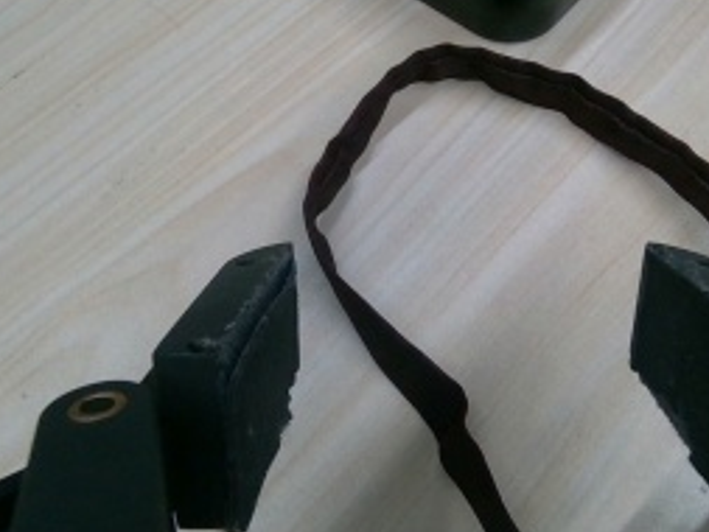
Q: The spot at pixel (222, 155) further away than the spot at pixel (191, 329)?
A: Yes.
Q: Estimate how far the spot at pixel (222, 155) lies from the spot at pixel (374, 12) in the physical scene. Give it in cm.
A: 6.9cm.
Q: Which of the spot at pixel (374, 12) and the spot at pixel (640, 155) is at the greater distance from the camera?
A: The spot at pixel (374, 12).
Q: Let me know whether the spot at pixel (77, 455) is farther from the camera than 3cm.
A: Yes.
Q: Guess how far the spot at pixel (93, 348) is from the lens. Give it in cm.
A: 16.5cm.
